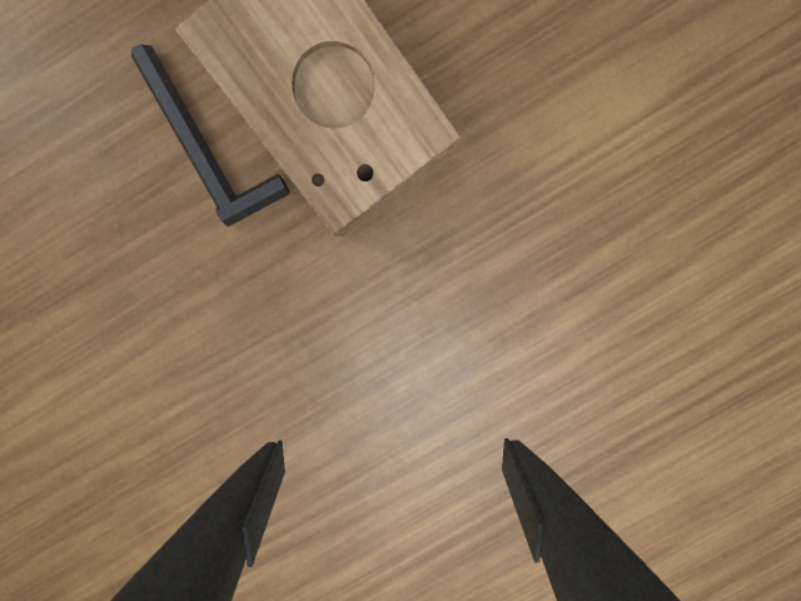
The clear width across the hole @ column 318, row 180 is 0.005m.
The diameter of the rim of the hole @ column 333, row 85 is 0.029m.
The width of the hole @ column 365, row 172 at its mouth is 0.006m.
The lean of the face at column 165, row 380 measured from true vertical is 90 degrees.
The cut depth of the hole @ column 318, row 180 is 0.006m.
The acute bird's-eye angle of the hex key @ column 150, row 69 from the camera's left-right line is 62 degrees.
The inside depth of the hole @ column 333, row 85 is 0.004m.
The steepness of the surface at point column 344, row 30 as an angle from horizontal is 0 degrees.
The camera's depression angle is 83 degrees.
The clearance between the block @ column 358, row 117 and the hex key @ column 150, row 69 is 0.005m.
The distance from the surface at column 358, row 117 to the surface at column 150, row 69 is 0.090m.
